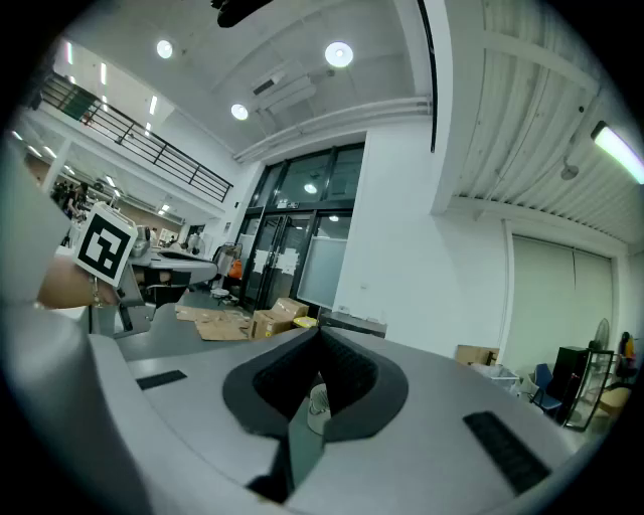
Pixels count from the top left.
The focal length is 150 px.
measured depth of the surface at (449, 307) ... 1.43 metres
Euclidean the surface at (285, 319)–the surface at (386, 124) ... 4.20 metres
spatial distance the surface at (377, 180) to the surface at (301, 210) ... 1.65 metres
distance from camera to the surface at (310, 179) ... 3.53 metres
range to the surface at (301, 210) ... 3.17 metres
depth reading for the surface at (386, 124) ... 2.50 metres
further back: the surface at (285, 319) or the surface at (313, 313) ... the surface at (313, 313)
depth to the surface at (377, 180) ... 2.27 metres
